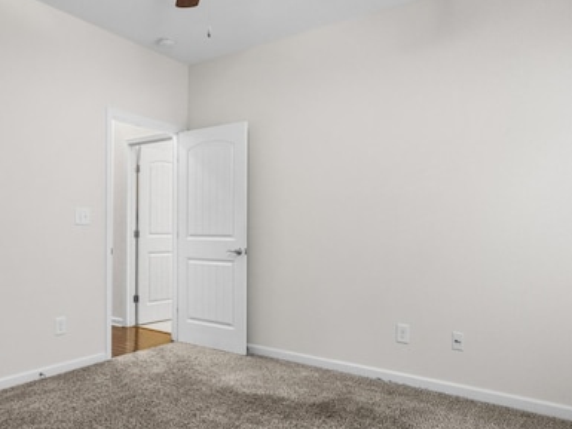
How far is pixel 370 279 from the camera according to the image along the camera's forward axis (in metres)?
3.70

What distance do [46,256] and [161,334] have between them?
181 centimetres

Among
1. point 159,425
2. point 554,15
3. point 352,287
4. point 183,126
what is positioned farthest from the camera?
point 183,126

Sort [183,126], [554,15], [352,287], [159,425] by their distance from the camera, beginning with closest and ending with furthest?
[159,425]
[554,15]
[352,287]
[183,126]

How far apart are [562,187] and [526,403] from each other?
1310 millimetres

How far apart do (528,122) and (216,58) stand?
2.68 m

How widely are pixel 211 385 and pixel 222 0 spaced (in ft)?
8.76

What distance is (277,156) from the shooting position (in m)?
4.18

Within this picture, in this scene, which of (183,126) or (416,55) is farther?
(183,126)

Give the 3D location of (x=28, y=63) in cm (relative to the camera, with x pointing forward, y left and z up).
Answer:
(330, 181, 107)

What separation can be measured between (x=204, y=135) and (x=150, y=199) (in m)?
1.33

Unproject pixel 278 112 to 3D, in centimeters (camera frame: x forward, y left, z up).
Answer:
(417, 7, 87)

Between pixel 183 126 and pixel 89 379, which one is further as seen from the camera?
pixel 183 126

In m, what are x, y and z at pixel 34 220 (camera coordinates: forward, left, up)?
(3.32, 1.78, -0.04)

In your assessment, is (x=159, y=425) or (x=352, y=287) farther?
(x=352, y=287)

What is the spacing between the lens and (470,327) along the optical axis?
3.33 meters

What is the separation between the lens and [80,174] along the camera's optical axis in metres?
3.66

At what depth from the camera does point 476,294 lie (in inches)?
130

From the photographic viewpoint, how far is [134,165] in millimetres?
5308

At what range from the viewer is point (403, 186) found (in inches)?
141

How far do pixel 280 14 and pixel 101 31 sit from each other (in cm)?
144

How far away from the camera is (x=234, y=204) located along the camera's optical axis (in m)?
4.25

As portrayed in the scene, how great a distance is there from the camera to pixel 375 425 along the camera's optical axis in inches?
110
